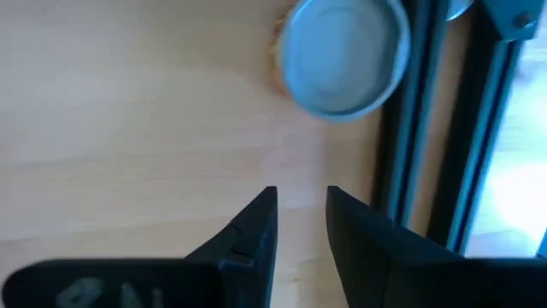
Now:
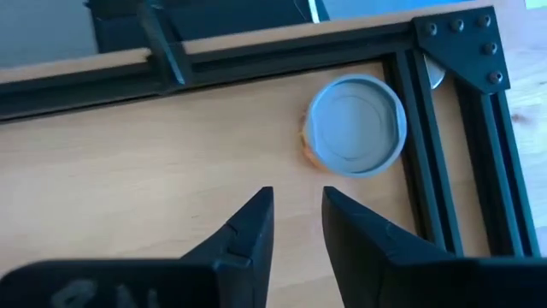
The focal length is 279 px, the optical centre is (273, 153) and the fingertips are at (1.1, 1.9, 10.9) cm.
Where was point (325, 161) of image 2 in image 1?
[296, 95]
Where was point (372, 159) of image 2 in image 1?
[352, 98]
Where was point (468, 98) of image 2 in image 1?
[480, 41]
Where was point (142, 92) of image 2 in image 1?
out of view
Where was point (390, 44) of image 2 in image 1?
out of view
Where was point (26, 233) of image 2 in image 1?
out of view
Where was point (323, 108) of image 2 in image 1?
[307, 20]
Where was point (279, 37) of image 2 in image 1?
out of view
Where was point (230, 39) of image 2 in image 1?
out of view
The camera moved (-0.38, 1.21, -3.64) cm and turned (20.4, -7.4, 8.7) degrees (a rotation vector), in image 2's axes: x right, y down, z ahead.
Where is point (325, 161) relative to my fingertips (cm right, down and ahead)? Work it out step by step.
Same point in image 1: (296, 95)
Lens distortion: small
With the camera's turn undone = (296, 95) rotated by (-20.4, 7.4, -8.7) degrees = (331, 189)
Parallax in y = 189 - 161 = 28 px
Pixels from centre = 189 - 153 = 36 px
Depth = (focal length * move down - pixels from centre * move ahead) / parallax = (279 * 1.21 - 36 * (-3.64)) / 28 = (337.59 - (-131.04)) / 28 = 468.63 / 28 = 16.7 cm
Right of the camera = (x - centre x) * depth / focal length = (325 - 273) * 16.7 / 279 = 3.1 cm
Down from the camera = (y - centre y) * depth / focal length = (161 - 153) * 16.7 / 279 = 0.5 cm
From the fingertips = (right, down, depth) - fingertips = (3.1, 0.5, 16.7) - (1.1, 1.9, 10.9) = (2.0, -1.4, 5.8) cm
Would closing now pinch that exact spot? no
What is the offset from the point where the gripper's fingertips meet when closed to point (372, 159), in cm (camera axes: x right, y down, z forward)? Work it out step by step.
Same point in image 1: (352, 98)
Lens distortion: small
With the camera's turn undone = (352, 98) rotated by (-20.4, 7.4, -8.7) degrees = (389, 183)
Parallax in y = 183 - 159 = 24 px
Pixels from centre = 183 - 153 = 30 px
Depth = (focal length * move down - pixels from centre * move ahead) / parallax = (279 * 1.21 - 30 * (-3.64)) / 24 = (337.59 - (-109.2)) / 24 = 446.79 / 24 = 18.6 cm
Right of the camera = (x - centre x) * depth / focal length = (372 - 273) * 18.6 / 279 = 6.6 cm
Down from the camera = (y - centre y) * depth / focal length = (159 - 153) * 18.6 / 279 = 0.4 cm
From the fingertips = (right, down, depth) - fingertips = (6.6, 0.4, 18.6) - (1.1, 1.9, 10.9) = (5.5, -1.5, 7.7) cm
Would closing now pinch that exact spot? no
